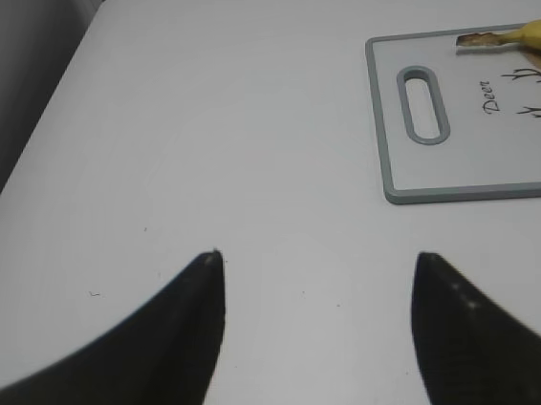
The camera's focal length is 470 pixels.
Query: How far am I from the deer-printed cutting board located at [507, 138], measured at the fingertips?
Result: 0.358 metres
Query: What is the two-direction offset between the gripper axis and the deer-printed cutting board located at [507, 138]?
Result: right: 0.176 metres / down: 0.056 metres
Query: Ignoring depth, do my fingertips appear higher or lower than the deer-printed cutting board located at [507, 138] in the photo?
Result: lower
